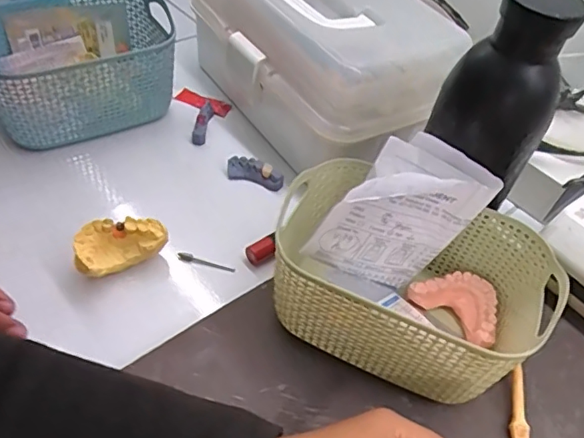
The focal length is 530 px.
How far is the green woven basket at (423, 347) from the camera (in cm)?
35.8
